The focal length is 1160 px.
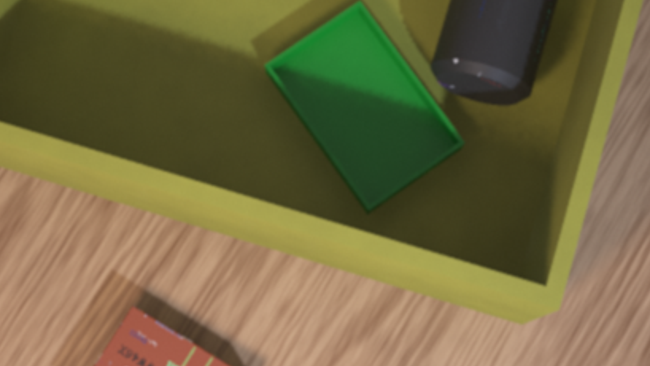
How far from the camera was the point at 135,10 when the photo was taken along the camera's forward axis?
809 millimetres

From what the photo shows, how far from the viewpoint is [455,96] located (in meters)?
0.799

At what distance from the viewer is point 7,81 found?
799mm

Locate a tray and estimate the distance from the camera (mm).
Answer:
[364,107], 794 mm

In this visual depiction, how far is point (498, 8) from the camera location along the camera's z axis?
74.0 cm

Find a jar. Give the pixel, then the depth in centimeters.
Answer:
(498, 19), 73.8 centimeters

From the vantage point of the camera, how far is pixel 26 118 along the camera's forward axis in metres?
0.794
